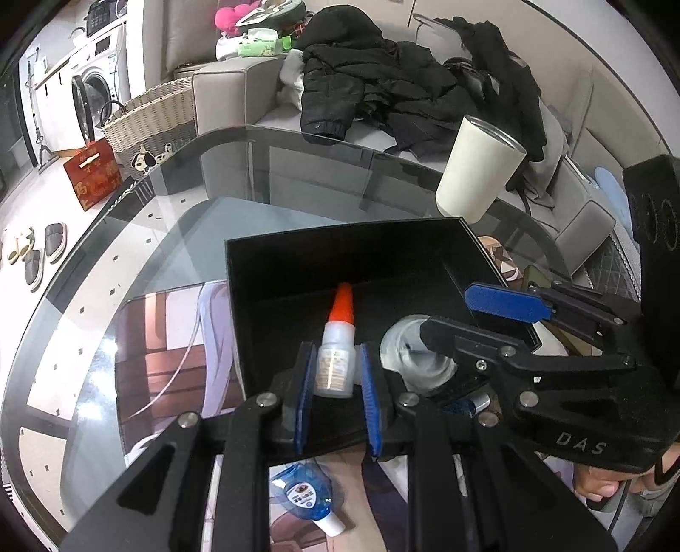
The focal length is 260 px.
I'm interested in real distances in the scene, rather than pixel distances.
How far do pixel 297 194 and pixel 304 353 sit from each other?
252 millimetres

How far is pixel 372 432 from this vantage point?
0.074 metres

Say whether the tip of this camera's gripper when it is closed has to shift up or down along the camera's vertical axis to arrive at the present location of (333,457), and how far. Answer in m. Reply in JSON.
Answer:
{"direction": "down", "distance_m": 0.080}

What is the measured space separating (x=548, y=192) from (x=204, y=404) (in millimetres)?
1048

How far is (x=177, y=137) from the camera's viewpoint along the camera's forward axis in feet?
2.358

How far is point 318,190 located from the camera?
32.6cm

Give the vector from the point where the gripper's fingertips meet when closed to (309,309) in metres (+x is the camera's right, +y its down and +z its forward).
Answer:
(-0.021, -0.015, 0.062)

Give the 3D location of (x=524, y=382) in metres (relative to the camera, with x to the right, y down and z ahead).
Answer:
(0.070, 0.038, 0.075)

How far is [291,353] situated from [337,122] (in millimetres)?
578

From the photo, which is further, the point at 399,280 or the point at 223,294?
the point at 399,280

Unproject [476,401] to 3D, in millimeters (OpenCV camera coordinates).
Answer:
(105, 91, 163)

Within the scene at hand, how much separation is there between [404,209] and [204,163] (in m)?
0.303

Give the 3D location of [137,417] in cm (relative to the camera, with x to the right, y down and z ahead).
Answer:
(-14.5, 9.7, 12.8)

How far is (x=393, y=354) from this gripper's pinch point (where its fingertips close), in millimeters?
44

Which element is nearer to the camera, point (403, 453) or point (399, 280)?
point (403, 453)

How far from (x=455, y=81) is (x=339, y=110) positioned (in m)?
0.368

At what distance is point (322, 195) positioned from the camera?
0.318 meters

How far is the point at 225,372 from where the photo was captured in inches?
6.48

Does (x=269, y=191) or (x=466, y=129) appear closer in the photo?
(x=466, y=129)

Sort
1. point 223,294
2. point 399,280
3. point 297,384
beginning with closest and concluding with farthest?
point 297,384 < point 223,294 < point 399,280

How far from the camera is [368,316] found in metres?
0.198

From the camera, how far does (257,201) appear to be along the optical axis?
0.290m

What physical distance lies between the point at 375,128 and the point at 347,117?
13.3 cm

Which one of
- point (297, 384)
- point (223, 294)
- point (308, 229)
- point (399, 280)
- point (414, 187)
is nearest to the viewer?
point (297, 384)

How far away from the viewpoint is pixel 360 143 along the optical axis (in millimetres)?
583

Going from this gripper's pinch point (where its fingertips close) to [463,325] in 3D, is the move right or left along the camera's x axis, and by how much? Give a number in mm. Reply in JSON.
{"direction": "right", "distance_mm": 60}

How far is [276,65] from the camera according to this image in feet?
1.872
